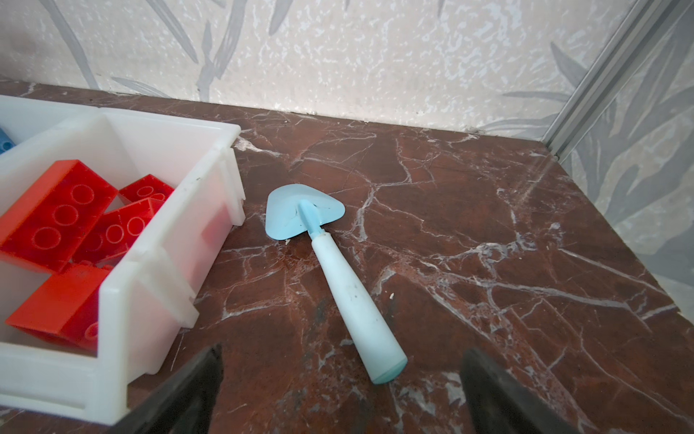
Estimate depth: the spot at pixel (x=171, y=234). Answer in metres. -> Around 0.138 metres
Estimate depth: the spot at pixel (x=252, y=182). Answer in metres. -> Around 0.275 metres
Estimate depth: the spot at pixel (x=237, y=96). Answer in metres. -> Around 0.428 metres
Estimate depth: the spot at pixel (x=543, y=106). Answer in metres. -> Around 0.389 metres
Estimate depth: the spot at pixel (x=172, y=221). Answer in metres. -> Around 0.134 metres
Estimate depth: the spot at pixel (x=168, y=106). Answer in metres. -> Around 0.379 metres
